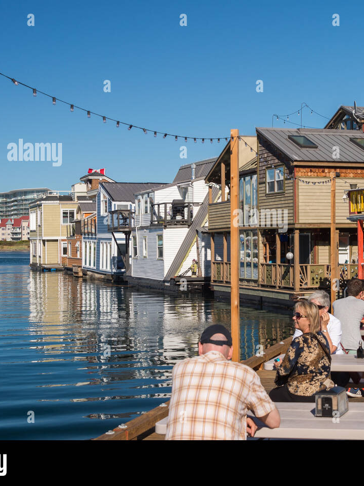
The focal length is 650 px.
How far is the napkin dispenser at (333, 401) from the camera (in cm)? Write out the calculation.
Edge pixels: (314, 401), (348, 401)
Real size ≈ 30.0 cm
Size in pixels = 348 - 314 = 34 px
Distance = focal length · real size / size in pixels = 650 · 30.0 / 34 = 573.5 cm
